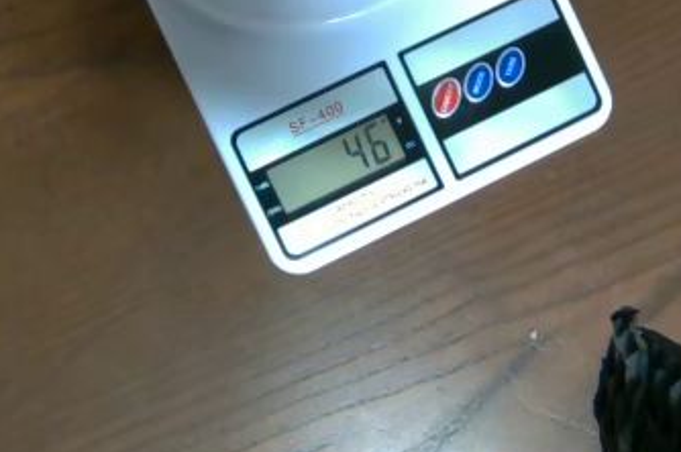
(1) How much space is there between your fingertips and the white scale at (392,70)? Reply in plain English.
Solution: Distance is 17.8 cm.
